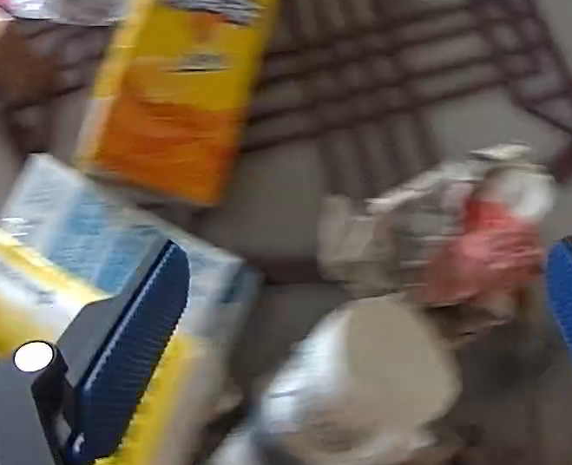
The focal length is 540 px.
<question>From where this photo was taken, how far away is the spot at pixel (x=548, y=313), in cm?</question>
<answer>Estimated at 20.5 cm.</answer>
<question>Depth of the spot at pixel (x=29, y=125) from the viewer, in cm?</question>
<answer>I'd say 27.5 cm.</answer>
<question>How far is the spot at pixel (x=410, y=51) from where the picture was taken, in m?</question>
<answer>The spot at pixel (x=410, y=51) sits about 0.240 m away.</answer>
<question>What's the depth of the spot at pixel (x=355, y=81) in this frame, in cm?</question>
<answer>Depth: 24.2 cm.</answer>
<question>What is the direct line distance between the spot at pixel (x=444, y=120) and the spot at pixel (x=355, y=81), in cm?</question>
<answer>About 4.6 cm, straight-line.</answer>
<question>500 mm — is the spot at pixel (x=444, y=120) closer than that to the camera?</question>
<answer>yes</answer>
